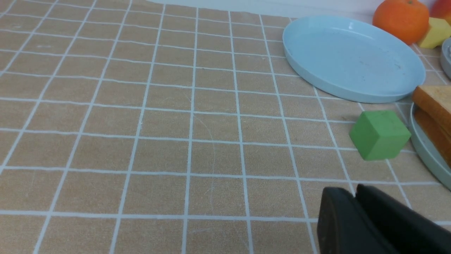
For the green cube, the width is 48 mm.
